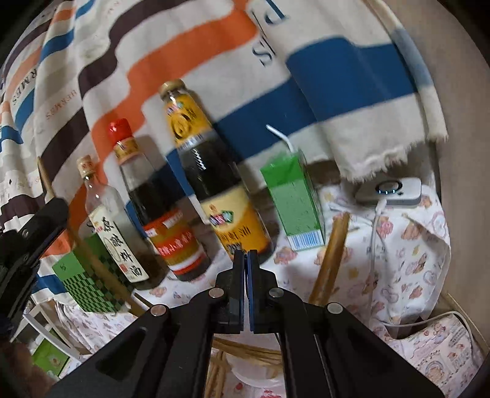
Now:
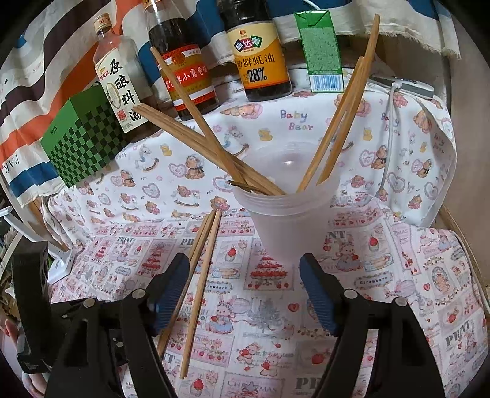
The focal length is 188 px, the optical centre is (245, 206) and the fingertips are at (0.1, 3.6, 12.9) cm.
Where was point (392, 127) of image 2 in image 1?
[379, 254]
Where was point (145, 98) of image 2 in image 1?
[141, 254]
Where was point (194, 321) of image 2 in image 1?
out of view
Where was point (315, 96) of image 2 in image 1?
[296, 260]
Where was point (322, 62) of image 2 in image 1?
[298, 221]
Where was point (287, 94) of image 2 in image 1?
[270, 255]
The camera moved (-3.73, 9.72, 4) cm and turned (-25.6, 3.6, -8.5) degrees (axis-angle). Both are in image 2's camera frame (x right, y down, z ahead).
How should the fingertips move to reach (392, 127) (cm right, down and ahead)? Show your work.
Match in image 1: (379, 254)
Lens distortion: too large to triangulate
Estimated depth: about 17.0 cm
Right of the camera: about 18.9 cm
Down from the camera: about -10.2 cm
Offset = (right, down, depth) - fingertips = (18.9, -10.2, 17.0) - (0.1, 3.6, 12.9) = (18.8, -13.8, 4.1) cm
Between the fingers? no
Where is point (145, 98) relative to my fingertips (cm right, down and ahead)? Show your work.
Match in image 1: (141, 254)
Lens distortion: too large to triangulate
Estimated depth: about 22.2 cm
Right of the camera: about -15.1 cm
Down from the camera: about -16.5 cm
Offset = (right, down, depth) - fingertips = (-15.1, -16.5, 22.2) - (0.1, 3.6, 12.9) = (-15.2, -20.1, 9.3) cm
Between the fingers? no
